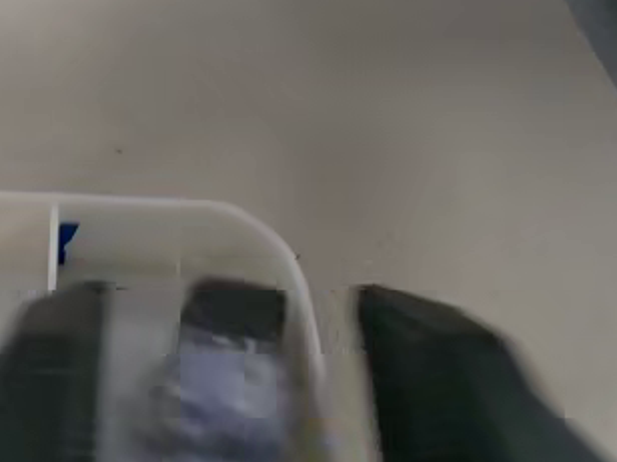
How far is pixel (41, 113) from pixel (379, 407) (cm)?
8.7

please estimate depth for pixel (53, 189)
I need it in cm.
13.5

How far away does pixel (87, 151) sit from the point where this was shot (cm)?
14.2

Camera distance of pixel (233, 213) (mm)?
127

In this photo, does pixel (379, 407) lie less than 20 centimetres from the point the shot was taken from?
Yep.

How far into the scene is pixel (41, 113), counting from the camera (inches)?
5.7

